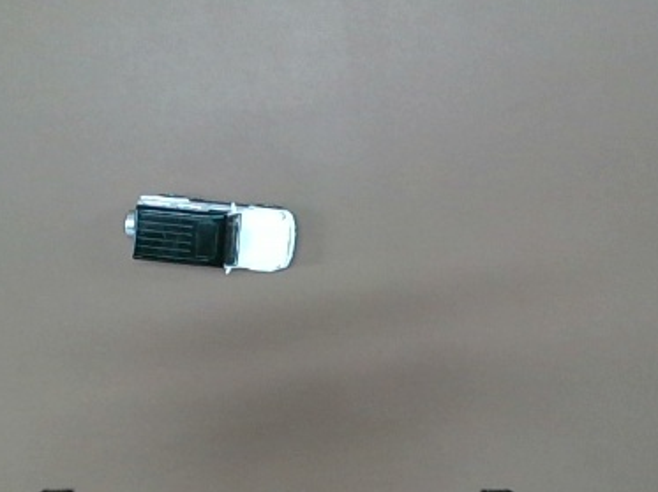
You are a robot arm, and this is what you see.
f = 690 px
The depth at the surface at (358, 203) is 56.7 centimetres.
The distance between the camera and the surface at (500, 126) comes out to 55.9 centimetres.
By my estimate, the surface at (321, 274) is 57.6 centimetres from the camera.
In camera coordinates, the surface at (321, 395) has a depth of 59.3 centimetres.
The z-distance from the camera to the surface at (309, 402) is 59.3 centimetres.
